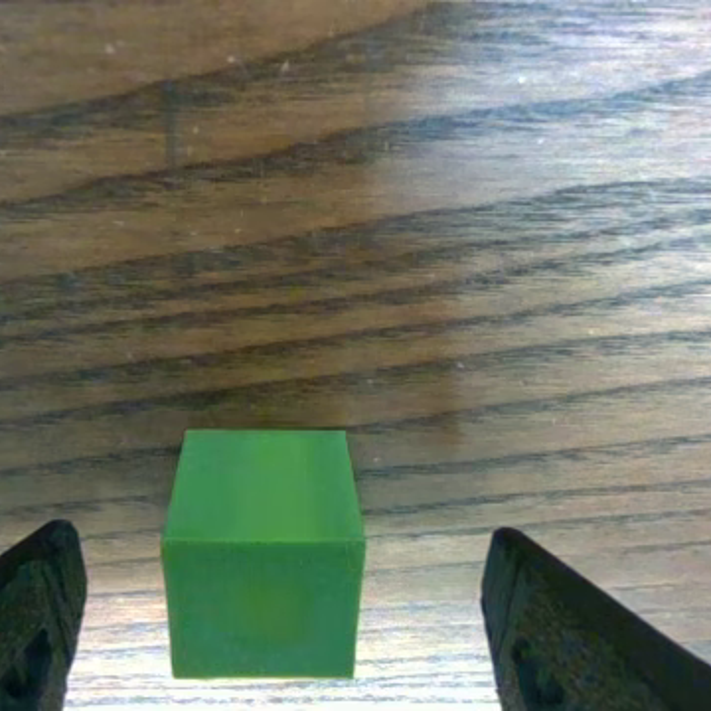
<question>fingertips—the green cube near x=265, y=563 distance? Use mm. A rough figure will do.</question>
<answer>Around 20 mm, I'd say.</answer>
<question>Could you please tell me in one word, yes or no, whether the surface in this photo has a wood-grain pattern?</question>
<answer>Yes</answer>
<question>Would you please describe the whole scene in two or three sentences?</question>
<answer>A plain green cube sits on a brown surface with dark wood grain running across it. The two dark fingers of a gripper reach in from the lower left and lower right, on either side of the cube. Bright light reflects off the surface at the upper right and along the bottom.</answer>
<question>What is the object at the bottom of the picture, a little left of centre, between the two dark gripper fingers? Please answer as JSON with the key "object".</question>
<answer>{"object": "green cube"}</answer>
